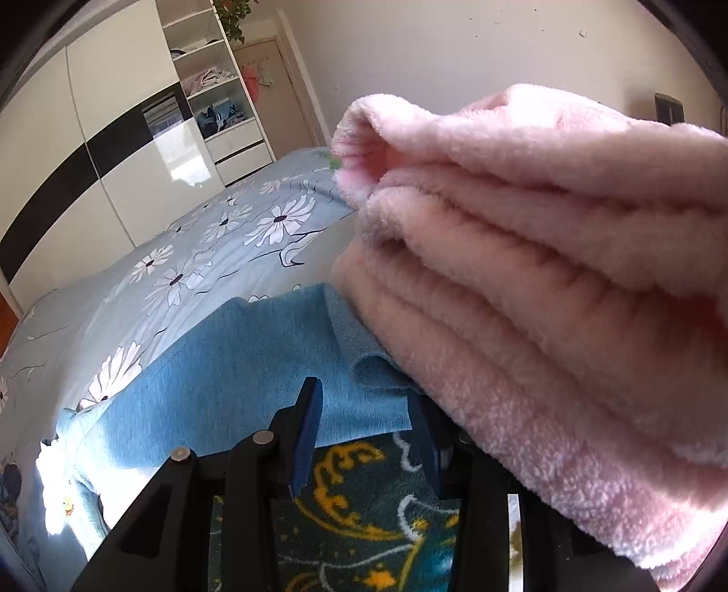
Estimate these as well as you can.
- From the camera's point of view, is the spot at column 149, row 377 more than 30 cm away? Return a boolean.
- False
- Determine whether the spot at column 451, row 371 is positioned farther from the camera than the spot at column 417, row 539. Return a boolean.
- False
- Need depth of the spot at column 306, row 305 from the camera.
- Somewhere near 13.2 cm.
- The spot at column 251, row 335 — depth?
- Close to 13.9 cm.
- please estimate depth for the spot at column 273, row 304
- Its depth is about 13.6 cm.
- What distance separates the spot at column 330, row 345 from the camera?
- 12.9 cm.
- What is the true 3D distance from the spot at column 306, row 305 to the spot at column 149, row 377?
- Estimated: 11.7 cm.
